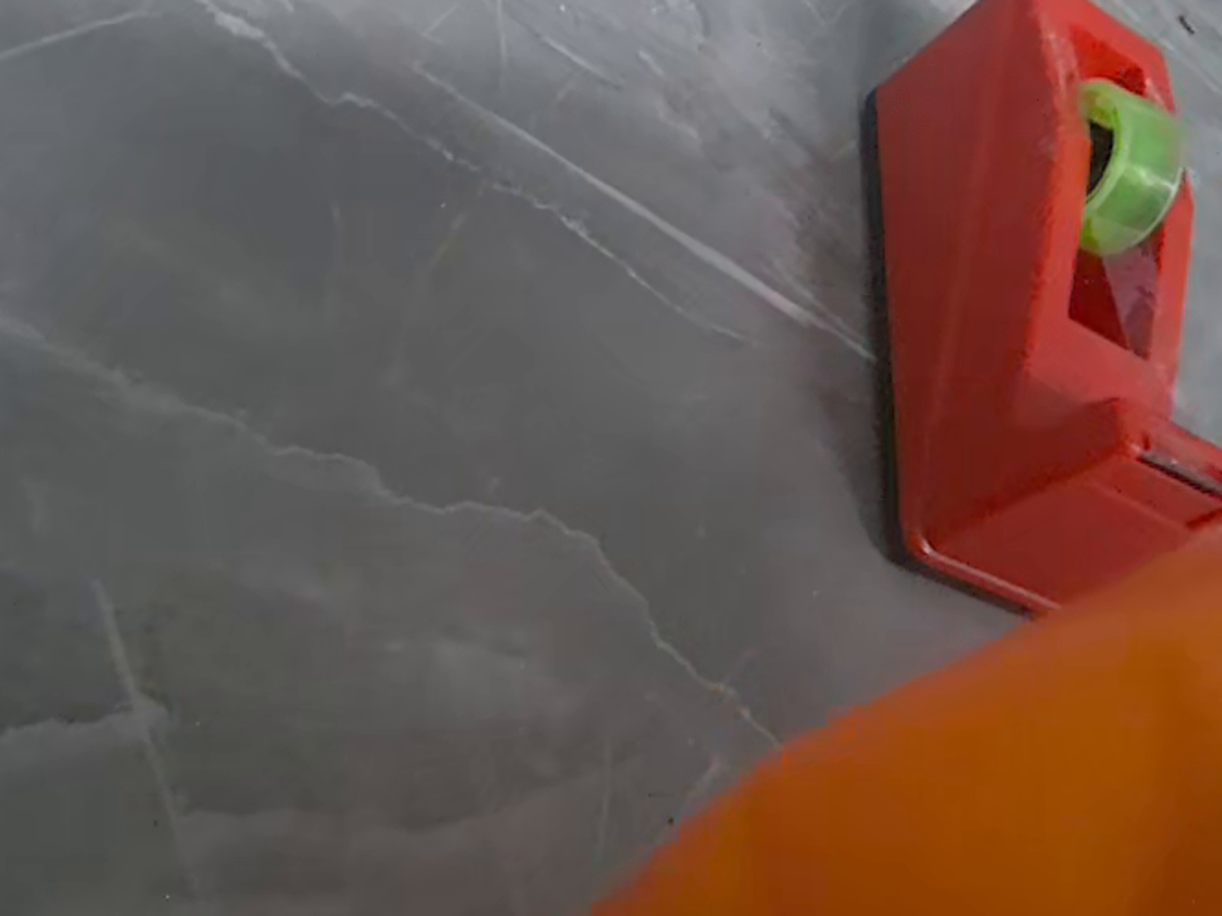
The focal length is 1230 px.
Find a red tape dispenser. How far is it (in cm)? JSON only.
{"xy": [1059, 480], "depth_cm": 27.8}
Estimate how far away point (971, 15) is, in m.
0.355
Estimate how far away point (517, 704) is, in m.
0.239
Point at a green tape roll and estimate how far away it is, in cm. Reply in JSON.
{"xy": [1133, 130], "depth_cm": 31.3}
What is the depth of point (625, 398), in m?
0.287
